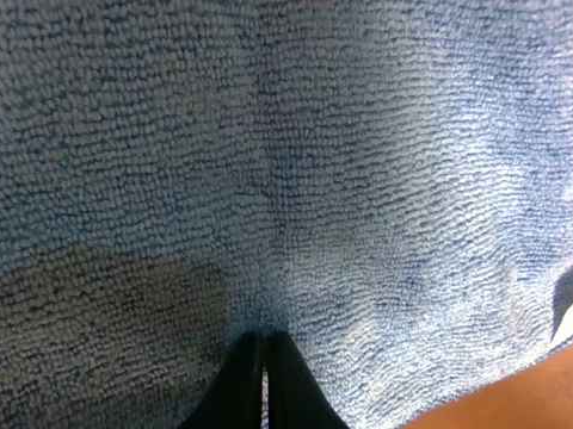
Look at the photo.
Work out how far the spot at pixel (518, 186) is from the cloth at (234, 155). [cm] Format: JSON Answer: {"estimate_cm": 8.2}
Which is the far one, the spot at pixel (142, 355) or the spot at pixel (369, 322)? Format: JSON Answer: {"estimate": "spot at pixel (369, 322)"}
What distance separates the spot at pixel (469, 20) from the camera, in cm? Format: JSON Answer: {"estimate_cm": 9.0}
